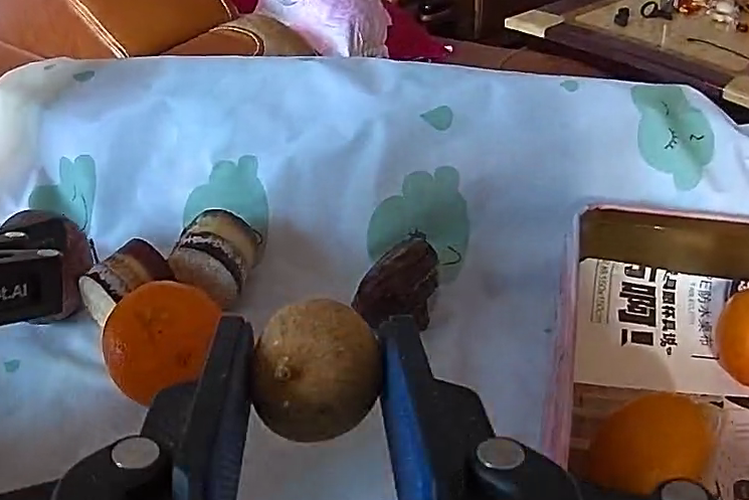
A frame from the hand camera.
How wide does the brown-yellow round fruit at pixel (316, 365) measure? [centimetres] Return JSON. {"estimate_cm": 2.4}
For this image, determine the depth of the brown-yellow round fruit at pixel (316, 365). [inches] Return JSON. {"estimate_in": 4.2}
